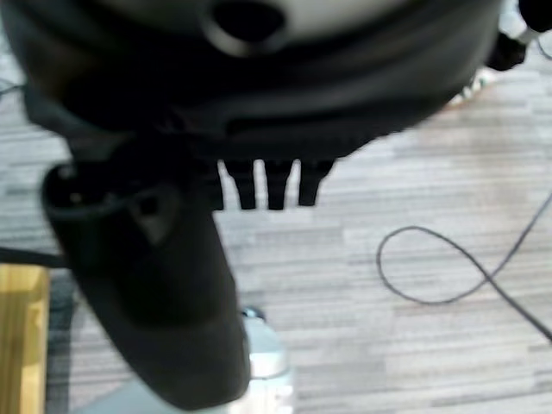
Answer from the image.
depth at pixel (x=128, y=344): 0.07 metres
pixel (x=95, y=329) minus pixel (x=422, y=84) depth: 0.49 metres
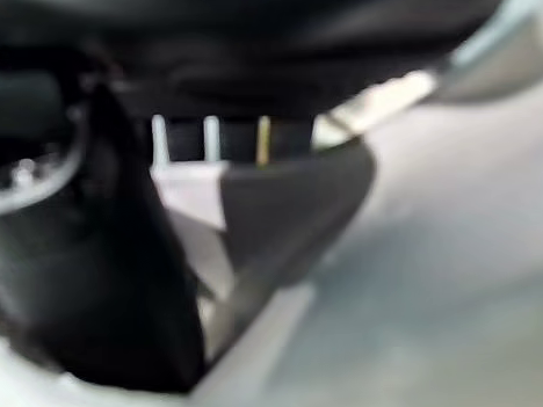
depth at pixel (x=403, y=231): 0.11 metres
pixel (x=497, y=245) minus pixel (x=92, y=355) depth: 0.04 metres
